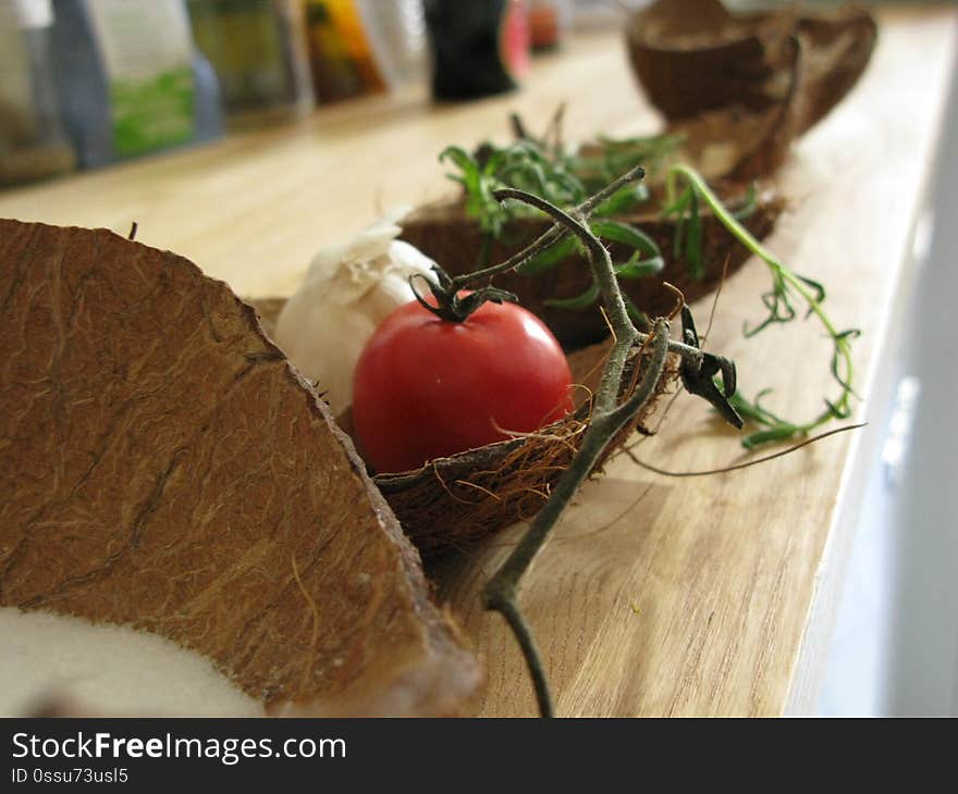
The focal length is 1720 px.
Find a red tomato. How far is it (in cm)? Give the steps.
Position in the image: (455, 384)
Edges: (353, 410), (564, 356)
Size in the image = √((564 - 353)² + (410 - 356)²) = 218 px
True size ≈ 5.7 cm
Distance from the camera = focal length × true size / size in the image = 1720 × 5.7 / 218 = 45.0 cm
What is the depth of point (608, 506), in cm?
51.1
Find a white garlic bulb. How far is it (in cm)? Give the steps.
Position in the image: (347, 305)
Edges: (304, 374), (404, 213)
Size in the image = √((404 - 304)² + (374 - 213)²) = 190 px
True size ≈ 5.7 cm
Distance from the camera = focal length × true size / size in the image = 1720 × 5.7 / 190 = 51.6 cm
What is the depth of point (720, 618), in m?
0.447
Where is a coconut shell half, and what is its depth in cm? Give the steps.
Position in the image: (495, 468)
Edges: (384, 494), (672, 383)
Size in the image = √((672 - 384)² + (494 - 383)²) = 309 px
True size ≈ 7.7 cm
Distance from the camera = focal length × true size / size in the image = 1720 × 7.7 / 309 = 42.9 cm
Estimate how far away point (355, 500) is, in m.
0.385
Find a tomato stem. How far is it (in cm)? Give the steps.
Position in the image: (603, 408)
Edges: (542, 712), (642, 173)
Size in the image = √((642 - 542)² + (712 - 173)²) = 548 px
True size ≈ 11.9 cm
Distance from the camera = focal length × true size / size in the image = 1720 × 11.9 / 548 = 37.4 cm
